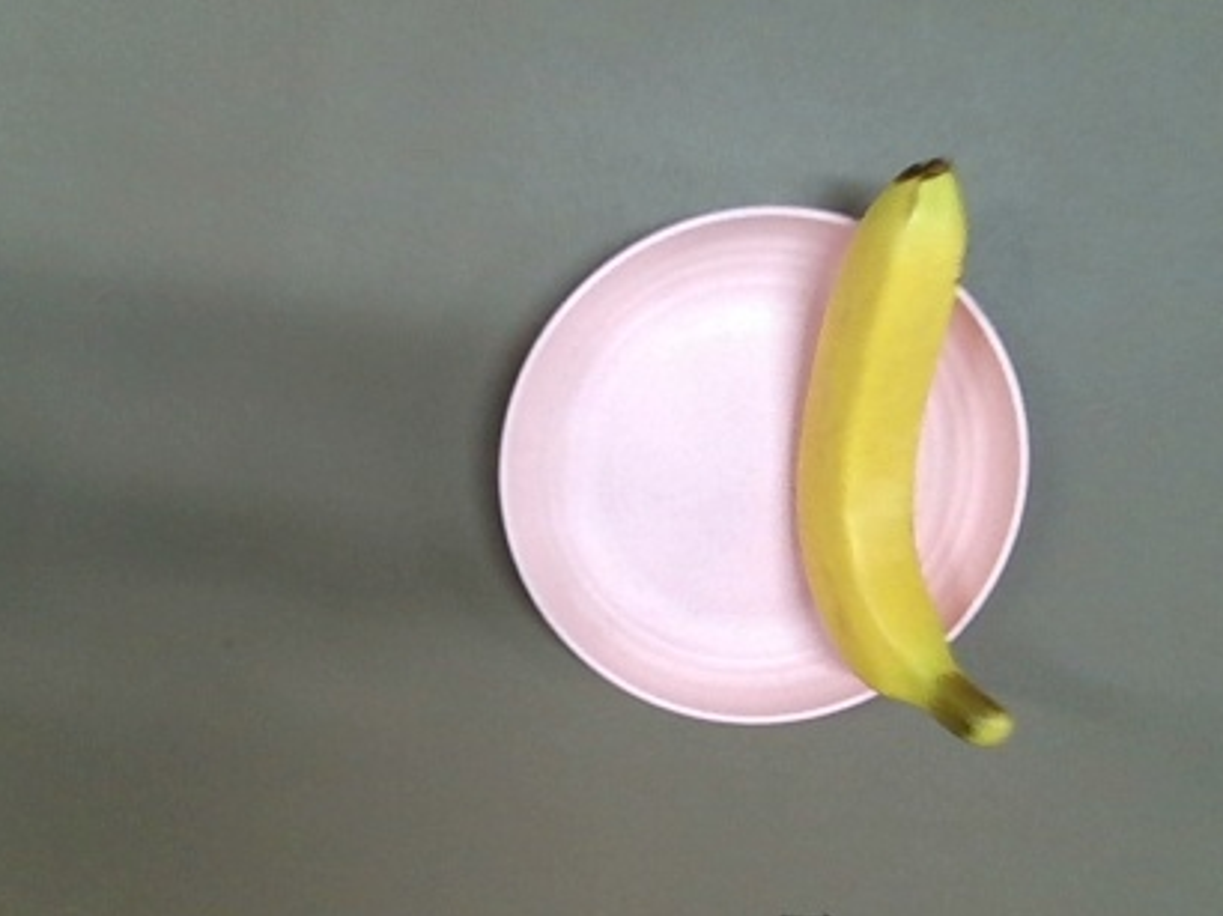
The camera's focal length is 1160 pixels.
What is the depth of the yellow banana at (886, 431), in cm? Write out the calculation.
True size ≈ 16.5 cm
Edge pixels: (867, 214), (910, 701)
Size in pixels = sqrt((910 - 867)^2 + (701 - 214)^2) = 489 px
Distance from the camera = focal length * true size / size in pixels = 1160 * 16.5 / 489 = 39.1 cm
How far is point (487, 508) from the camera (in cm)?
46.3
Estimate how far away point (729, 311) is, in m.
0.434
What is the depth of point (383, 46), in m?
0.429
